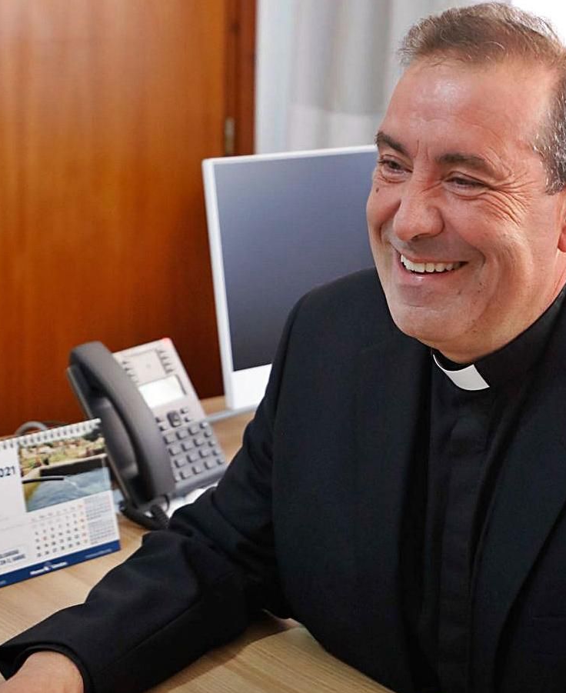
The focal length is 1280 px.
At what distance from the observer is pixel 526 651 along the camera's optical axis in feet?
4.07

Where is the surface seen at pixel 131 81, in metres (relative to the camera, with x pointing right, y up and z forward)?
(-0.34, 0.60, 2.91)

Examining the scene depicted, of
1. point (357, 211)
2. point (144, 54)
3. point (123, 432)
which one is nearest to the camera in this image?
point (123, 432)

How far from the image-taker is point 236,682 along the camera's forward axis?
4.15 feet

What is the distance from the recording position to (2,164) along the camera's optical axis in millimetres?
2730

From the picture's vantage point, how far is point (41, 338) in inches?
113

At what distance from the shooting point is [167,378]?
1.93 m

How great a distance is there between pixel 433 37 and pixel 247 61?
6.17ft

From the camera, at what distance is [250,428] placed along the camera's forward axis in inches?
58.9

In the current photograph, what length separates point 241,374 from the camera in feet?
6.90

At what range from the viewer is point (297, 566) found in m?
1.38

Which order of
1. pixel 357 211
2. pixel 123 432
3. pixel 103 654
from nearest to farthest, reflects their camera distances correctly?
pixel 103 654
pixel 123 432
pixel 357 211

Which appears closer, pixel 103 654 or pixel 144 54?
pixel 103 654

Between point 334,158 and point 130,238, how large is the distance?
3.00 feet

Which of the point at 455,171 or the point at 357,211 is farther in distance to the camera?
the point at 357,211

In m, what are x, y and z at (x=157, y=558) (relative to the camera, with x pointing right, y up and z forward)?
(-0.14, -0.23, 1.39)

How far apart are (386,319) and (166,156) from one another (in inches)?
65.6

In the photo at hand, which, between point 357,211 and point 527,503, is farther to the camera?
point 357,211

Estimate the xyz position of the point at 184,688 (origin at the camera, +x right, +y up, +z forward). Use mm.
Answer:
(-97, -339, 1255)

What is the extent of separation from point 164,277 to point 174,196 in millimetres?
192

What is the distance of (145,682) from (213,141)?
204 centimetres

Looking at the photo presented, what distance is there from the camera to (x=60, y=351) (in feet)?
9.52

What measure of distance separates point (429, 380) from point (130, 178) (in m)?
1.70
